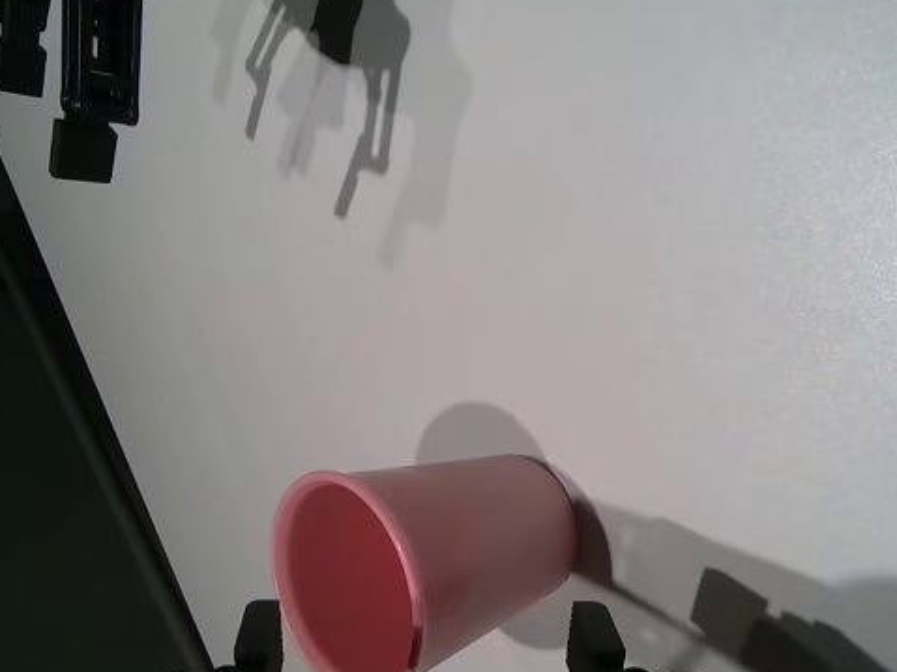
Operator: What is the true length of the cup, not its size in pixels?
Robot: roughly 94mm
Operator: Jaw opening for the cup?
Robot: roughly 55mm
